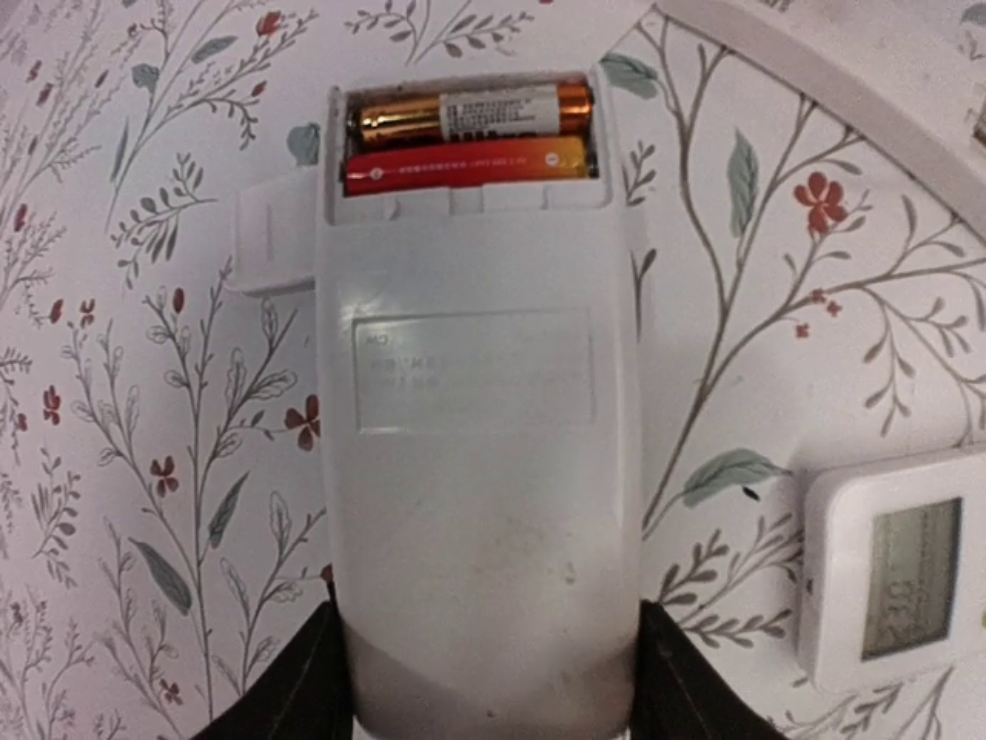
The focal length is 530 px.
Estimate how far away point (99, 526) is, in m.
0.156
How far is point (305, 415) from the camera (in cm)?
13.7
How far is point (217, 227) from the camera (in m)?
0.148
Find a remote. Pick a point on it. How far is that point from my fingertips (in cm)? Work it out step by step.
Where the fingertips would meet: pixel (490, 629), depth ~ 9.4 cm
Remote: pixel (479, 464), depth ~ 7.9 cm
Forward = object depth - fingertip depth = 7.9 - 9.4 = -1.5 cm
Right of the fingertips ~ -0.2 cm
Down from the fingertips ~ -3.6 cm
Distance = sqrt(forward**2 + right**2 + down**2) = sqrt((-1.5)**2 + (-0.2)**2 + (-3.6)**2) = 3.9 cm
